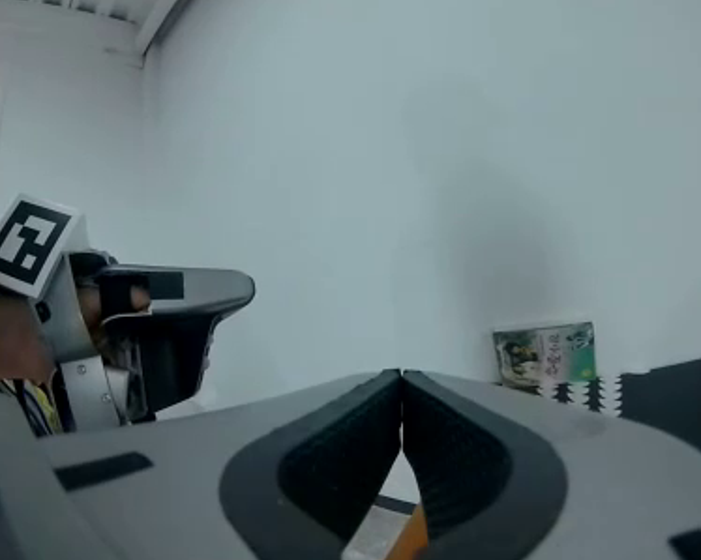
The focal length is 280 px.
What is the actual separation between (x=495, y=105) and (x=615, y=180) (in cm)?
29.4

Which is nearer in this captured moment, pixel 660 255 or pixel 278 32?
pixel 660 255

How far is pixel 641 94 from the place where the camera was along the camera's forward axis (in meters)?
0.290

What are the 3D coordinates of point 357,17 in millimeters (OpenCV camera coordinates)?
(-12, -742, 611)

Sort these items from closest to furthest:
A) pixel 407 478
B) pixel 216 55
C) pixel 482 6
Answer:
1. pixel 482 6
2. pixel 407 478
3. pixel 216 55

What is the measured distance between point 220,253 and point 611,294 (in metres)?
1.308

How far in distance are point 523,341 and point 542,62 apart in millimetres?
598

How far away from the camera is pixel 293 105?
0.798 meters

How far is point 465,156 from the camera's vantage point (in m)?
0.542

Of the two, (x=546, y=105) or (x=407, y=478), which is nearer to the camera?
(x=546, y=105)

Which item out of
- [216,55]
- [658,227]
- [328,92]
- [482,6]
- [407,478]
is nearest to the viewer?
[658,227]

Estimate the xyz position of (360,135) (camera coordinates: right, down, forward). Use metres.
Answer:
(0.019, -0.376, 0.683)

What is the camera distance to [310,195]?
82.0cm

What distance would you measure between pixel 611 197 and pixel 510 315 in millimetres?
325

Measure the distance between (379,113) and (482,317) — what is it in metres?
0.564

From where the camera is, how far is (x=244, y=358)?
121.5cm

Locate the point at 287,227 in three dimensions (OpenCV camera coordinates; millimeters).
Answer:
(-203, -165, 899)

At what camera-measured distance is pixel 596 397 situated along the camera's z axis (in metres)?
0.430

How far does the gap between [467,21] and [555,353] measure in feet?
2.553

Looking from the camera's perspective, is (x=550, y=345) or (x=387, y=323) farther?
(x=387, y=323)

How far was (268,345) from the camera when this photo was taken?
3.563 feet

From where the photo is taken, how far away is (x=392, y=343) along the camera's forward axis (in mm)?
758

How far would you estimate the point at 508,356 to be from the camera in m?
0.553
